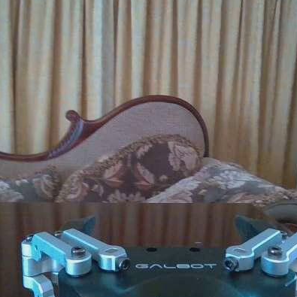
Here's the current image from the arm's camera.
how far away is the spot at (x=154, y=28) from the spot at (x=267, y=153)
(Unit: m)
1.369 m.
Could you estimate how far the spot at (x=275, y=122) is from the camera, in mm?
2447 mm.
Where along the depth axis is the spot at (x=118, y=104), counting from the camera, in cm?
222.9 cm.
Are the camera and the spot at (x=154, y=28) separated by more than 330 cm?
No.
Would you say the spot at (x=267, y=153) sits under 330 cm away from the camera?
Yes.
